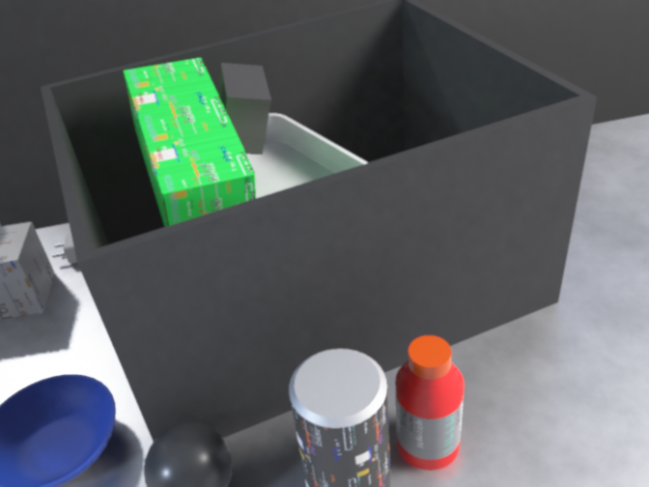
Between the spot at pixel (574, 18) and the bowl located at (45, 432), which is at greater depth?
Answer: the spot at pixel (574, 18)
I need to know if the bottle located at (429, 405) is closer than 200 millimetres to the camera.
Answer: no
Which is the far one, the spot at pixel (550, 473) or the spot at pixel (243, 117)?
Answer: the spot at pixel (243, 117)
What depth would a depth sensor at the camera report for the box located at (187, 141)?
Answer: about 534 millimetres
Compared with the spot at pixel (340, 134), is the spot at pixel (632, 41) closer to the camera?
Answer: no
